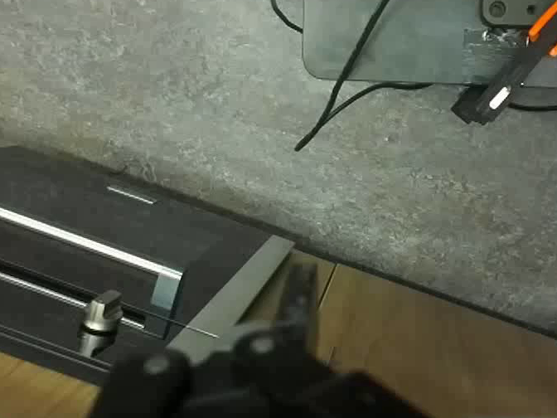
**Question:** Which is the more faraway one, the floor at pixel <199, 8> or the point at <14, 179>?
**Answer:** floor at pixel <199, 8>

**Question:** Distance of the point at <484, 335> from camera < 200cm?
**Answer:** Yes.

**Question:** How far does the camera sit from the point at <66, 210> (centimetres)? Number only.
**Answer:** 99.1

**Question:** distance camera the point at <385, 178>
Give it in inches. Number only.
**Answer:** 48.8

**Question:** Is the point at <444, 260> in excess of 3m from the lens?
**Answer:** No.

